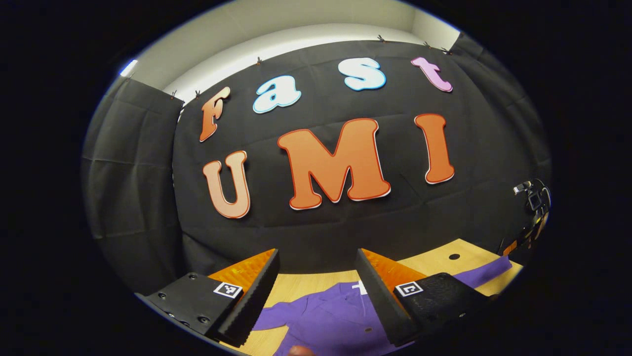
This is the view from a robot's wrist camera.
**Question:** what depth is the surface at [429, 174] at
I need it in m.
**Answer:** about 0.476 meters

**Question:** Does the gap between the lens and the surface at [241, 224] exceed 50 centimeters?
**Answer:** yep

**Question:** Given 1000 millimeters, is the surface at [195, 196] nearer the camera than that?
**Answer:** yep

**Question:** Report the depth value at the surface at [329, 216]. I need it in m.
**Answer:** about 0.597 meters

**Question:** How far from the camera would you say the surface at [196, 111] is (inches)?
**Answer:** about 27.5 inches

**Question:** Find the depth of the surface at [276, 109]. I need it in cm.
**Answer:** about 59.2 centimeters

